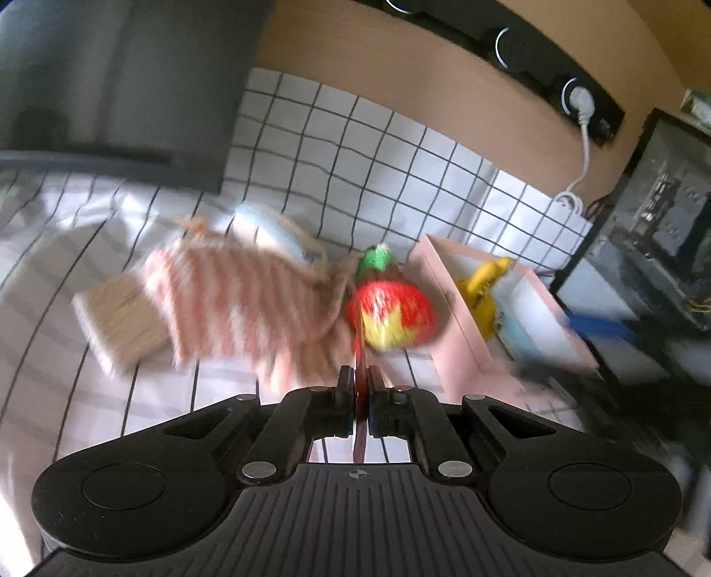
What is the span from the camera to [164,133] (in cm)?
20.4

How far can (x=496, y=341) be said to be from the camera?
38.6cm

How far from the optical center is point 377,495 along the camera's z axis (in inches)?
2.09

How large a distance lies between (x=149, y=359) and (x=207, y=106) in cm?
19.4

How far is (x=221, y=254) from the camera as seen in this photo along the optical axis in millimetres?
192

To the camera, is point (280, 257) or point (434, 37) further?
point (434, 37)

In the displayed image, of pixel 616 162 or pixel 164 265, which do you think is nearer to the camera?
pixel 164 265

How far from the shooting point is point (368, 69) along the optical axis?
322mm

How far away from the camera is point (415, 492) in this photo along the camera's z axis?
0.054 meters

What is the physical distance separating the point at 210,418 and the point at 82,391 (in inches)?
6.96

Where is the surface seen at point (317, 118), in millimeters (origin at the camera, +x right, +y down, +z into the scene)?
(-47, -205, 342)

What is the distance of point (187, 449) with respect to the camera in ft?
0.202

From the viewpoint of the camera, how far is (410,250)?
1.420 feet

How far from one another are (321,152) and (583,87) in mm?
391

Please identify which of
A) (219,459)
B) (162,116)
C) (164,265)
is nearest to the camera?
(219,459)

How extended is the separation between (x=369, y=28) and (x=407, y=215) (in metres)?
0.243

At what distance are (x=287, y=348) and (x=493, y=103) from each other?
0.395m

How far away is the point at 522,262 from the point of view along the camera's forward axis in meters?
0.490

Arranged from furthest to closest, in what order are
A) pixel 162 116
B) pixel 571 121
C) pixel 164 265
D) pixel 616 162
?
pixel 616 162, pixel 571 121, pixel 162 116, pixel 164 265

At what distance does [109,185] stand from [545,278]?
0.647m

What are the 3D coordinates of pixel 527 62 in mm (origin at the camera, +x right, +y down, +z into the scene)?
(215, -299, 304)

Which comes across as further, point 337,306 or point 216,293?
point 337,306

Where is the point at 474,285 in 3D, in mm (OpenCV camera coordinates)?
(122, -12, 337)
